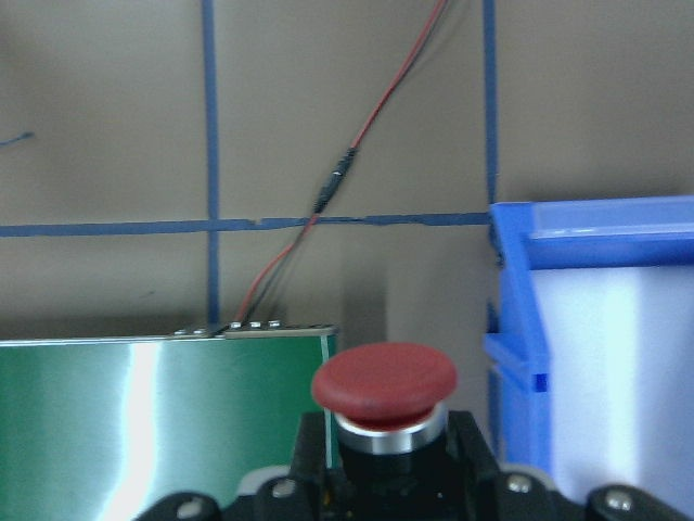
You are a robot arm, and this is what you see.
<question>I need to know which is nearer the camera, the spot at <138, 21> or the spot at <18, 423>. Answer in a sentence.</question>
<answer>The spot at <18, 423> is closest.</answer>
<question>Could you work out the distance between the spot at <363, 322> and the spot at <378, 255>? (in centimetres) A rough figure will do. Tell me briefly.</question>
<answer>roughly 6 cm</answer>
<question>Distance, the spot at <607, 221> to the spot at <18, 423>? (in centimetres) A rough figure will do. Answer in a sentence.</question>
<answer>I get 46 cm.</answer>
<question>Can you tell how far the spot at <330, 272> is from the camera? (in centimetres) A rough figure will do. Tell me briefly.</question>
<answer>Looks like 43 cm.</answer>
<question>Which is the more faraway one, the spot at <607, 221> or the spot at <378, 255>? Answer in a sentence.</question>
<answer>The spot at <378, 255> lies farther out.</answer>
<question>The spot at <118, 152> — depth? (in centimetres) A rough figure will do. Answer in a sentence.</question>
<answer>I'd say 44 cm.</answer>
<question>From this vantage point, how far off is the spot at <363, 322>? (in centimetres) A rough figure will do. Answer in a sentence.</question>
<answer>That's 43 cm.</answer>
